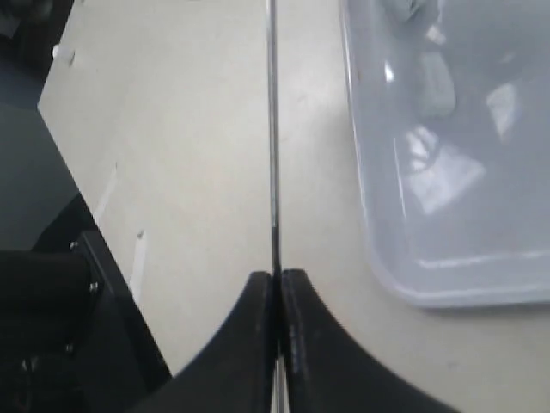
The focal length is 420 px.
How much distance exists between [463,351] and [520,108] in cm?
11.0

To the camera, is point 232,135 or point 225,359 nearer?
point 225,359

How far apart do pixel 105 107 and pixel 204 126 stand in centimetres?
23.0

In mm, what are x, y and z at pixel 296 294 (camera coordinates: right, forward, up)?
(5, 99, -25)

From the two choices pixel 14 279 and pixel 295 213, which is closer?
pixel 295 213

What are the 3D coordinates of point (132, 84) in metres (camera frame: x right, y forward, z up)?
(-0.161, 0.485, 0.118)

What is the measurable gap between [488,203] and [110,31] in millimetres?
534

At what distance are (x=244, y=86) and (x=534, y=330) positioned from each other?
248mm

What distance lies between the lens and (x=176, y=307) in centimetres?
34.8

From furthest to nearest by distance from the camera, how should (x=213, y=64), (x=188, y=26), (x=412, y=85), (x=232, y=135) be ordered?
(x=188, y=26) > (x=213, y=64) > (x=232, y=135) > (x=412, y=85)

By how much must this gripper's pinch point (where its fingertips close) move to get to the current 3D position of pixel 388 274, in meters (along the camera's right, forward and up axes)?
(0.057, 0.095, -0.010)

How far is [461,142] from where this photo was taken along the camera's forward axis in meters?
0.204

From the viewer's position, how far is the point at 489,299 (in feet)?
0.594

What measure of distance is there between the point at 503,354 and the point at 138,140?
381mm

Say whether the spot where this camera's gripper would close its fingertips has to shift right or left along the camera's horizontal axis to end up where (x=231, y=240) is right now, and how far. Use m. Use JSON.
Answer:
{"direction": "left", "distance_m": 0.033}

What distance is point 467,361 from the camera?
0.618 feet

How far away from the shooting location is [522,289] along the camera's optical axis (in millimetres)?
174

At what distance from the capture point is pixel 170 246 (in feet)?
1.213

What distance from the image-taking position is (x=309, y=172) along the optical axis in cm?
27.0

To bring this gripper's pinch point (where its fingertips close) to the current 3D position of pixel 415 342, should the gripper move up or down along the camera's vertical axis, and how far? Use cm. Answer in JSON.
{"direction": "down", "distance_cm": 4.0}

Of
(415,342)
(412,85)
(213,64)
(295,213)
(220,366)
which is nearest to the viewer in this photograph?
(220,366)

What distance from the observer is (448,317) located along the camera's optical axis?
0.646 ft

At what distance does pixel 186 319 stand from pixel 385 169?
0.202m

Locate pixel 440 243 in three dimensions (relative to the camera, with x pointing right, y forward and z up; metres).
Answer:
(0.080, 0.204, -0.026)

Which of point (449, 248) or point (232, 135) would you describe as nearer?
point (449, 248)

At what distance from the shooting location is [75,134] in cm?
59.6

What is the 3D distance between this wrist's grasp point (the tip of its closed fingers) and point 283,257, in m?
0.156
